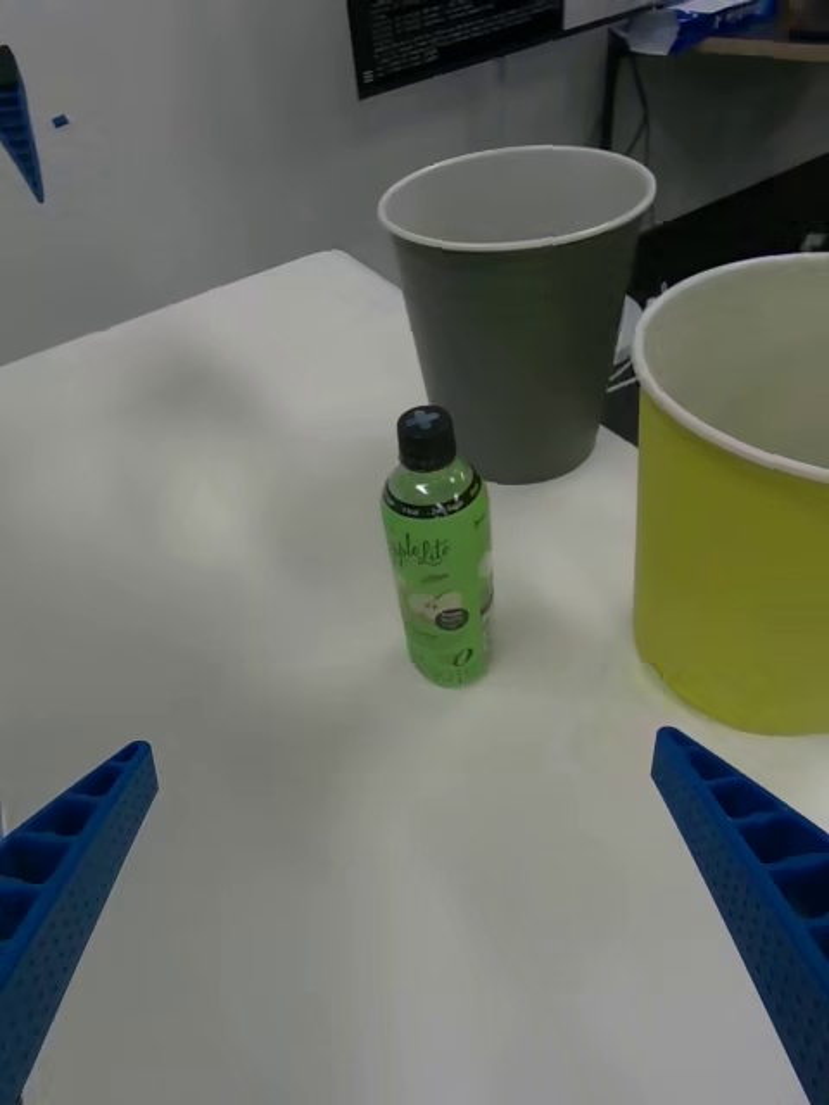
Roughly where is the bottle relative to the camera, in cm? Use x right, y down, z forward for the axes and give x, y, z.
(1.7, -0.5, 38.0)

